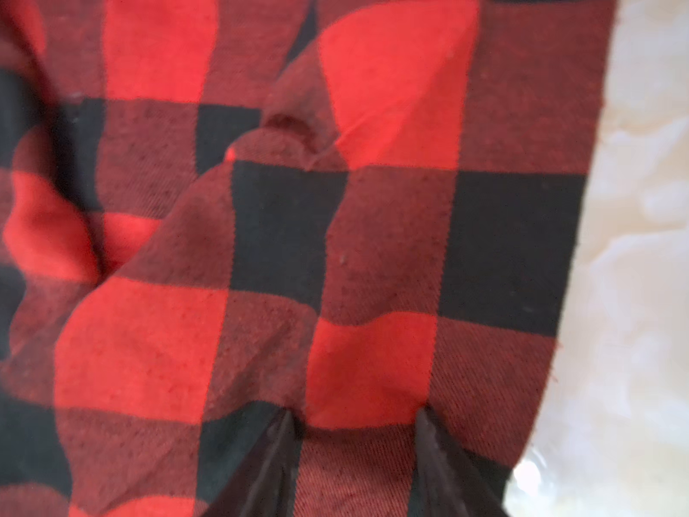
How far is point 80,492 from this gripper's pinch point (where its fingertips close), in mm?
94

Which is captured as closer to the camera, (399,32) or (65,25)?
(399,32)

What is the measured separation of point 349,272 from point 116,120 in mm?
92

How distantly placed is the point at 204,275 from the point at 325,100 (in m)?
0.063

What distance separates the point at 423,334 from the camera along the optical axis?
0.286ft

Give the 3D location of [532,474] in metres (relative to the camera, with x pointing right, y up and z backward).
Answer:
(0.057, -0.062, -0.086)

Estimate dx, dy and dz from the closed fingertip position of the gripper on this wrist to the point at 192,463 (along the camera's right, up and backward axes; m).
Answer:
(-0.051, -0.011, 0.000)

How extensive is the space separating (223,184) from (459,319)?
82mm

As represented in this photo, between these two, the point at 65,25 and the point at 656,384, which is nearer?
the point at 656,384

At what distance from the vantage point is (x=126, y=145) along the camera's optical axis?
0.099 metres

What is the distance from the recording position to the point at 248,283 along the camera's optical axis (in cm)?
9.4

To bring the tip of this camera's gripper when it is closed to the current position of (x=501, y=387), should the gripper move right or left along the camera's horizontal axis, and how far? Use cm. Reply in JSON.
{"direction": "right", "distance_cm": 4.4}

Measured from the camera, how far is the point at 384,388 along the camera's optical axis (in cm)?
8.9

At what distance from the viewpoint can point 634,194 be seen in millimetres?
77

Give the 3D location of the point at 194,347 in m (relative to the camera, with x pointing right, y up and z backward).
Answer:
(-0.048, -0.026, -0.094)

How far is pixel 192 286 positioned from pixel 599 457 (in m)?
0.132

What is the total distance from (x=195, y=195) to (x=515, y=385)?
110 millimetres

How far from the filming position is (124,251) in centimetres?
10.0

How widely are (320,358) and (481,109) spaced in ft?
0.271

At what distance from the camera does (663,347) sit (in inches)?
3.06

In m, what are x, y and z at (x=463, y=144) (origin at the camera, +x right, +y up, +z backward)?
(0.034, 0.030, -0.082)

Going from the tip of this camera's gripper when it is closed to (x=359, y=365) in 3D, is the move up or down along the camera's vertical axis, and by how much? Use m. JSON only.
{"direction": "up", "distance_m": 0.020}

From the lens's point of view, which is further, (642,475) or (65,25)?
(65,25)

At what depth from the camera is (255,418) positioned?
9.4 cm

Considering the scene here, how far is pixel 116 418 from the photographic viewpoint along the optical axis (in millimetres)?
94
